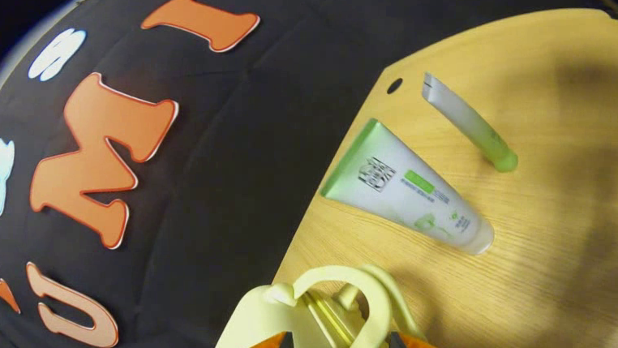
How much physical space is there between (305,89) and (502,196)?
1.677 ft

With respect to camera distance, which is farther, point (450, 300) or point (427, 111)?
point (427, 111)

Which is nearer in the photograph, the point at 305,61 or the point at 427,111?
the point at 427,111

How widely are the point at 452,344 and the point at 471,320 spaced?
0.03 metres

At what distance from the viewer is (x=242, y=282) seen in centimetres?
56.9

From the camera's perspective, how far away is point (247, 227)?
0.57 m

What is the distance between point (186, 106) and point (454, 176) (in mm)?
531

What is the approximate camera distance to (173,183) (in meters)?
0.51

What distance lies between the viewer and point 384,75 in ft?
2.13

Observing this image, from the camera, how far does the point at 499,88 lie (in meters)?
0.27

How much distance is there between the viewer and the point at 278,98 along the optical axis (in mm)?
578

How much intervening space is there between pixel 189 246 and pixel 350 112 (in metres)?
0.53

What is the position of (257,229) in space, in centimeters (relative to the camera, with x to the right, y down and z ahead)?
(-12.2, 14.2, 58.0)

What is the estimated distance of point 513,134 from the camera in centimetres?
21.9

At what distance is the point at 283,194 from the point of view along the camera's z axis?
59.8 cm

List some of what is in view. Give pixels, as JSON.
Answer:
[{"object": "slim green-capped tube", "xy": [473, 126]}]

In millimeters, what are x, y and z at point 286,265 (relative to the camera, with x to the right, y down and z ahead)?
(-57, 244, 574)

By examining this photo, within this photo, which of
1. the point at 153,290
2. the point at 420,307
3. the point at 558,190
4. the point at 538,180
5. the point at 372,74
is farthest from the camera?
the point at 372,74
